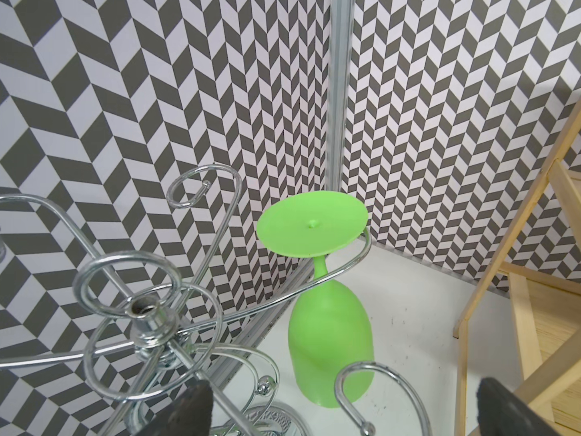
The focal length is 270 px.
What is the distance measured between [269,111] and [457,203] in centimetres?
38.8

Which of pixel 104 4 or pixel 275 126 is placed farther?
pixel 275 126

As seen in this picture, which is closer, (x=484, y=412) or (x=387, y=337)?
(x=484, y=412)

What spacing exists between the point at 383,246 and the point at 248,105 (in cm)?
42.7

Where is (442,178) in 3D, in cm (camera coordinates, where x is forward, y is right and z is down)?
(49.1, 30.0, -7.3)

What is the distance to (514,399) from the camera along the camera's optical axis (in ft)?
0.220

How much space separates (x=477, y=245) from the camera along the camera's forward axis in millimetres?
504

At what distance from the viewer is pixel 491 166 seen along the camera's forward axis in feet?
1.412

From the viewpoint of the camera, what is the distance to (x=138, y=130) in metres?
0.302

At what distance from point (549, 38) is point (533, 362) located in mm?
395

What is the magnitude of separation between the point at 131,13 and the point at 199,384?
299 mm

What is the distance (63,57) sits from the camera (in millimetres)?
244

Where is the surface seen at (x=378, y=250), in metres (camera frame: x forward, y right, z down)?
(0.611, 0.213, 0.075)

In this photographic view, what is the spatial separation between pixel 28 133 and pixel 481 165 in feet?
1.878

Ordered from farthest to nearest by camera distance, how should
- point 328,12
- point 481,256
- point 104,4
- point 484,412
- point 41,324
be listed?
point 481,256
point 328,12
point 41,324
point 104,4
point 484,412

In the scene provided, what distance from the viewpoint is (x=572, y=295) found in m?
0.296

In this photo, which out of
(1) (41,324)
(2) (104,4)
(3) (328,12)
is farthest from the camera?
(3) (328,12)

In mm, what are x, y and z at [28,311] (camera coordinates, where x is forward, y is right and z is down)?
(274, -227, 79)

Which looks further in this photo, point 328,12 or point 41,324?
point 328,12

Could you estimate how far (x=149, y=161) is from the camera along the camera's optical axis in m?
0.320

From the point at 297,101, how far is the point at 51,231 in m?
0.373

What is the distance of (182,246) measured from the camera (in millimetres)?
388

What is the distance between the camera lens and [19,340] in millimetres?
275
